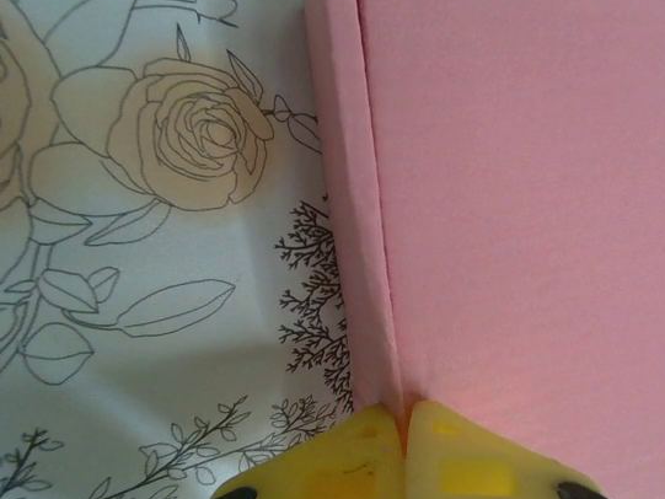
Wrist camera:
what is distance of the pink box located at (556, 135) to the camera
A. 117 mm
B. 481 mm
C. 237 mm
Answer: A.
Left of the end effector or right of it, where's the pink box?
A. left
B. right
Answer: B.
In this wrist-cam shot, should you move up or down to point straight at the pink box?
A. up
B. down
Answer: A.
